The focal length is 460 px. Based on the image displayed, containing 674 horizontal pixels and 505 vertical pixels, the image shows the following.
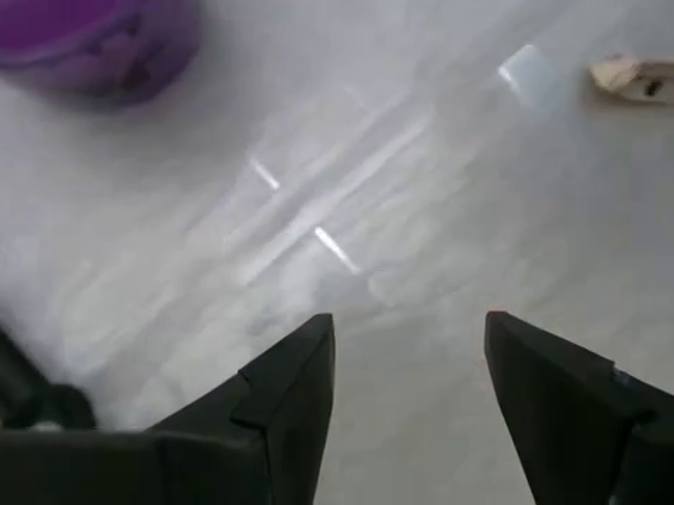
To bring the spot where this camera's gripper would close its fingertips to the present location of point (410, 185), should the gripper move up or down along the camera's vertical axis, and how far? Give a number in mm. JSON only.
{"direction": "up", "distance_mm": 56}

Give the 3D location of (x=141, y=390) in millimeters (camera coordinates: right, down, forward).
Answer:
(-98, 70, 233)

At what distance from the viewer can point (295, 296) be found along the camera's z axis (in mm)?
237

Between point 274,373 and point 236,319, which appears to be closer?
point 274,373

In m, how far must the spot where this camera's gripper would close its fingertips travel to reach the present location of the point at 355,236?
0.135

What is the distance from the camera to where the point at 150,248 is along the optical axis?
24.0 centimetres

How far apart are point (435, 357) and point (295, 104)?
15.4cm

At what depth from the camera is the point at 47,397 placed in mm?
221

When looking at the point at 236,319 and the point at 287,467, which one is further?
the point at 236,319

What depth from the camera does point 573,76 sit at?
24.9 cm

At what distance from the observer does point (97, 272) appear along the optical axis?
23.9 centimetres

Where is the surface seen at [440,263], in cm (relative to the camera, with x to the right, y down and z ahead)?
(5.5, 0.6, 23.9)

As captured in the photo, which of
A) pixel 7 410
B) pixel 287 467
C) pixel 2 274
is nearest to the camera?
pixel 287 467

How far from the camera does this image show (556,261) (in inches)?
9.38

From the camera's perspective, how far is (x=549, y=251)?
23.9 centimetres

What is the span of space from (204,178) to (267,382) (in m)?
0.193

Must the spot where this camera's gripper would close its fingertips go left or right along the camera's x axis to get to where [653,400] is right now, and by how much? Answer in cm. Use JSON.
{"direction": "right", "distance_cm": 2.7}

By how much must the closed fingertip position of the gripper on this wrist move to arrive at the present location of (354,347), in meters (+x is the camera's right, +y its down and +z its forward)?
(-0.008, 0.029, 0.126)

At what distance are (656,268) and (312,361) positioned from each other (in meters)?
0.238

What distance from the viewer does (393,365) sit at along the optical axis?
23.3 centimetres

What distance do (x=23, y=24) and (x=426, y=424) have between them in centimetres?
23.5

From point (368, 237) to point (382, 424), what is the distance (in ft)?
0.317

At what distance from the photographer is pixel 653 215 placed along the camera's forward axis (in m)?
0.240

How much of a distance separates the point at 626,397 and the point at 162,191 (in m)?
0.231

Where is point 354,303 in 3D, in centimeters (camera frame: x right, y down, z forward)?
(1.0, 2.7, 23.7)

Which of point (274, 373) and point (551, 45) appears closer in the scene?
point (274, 373)

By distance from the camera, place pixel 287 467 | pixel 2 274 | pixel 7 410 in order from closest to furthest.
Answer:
1. pixel 287 467
2. pixel 7 410
3. pixel 2 274
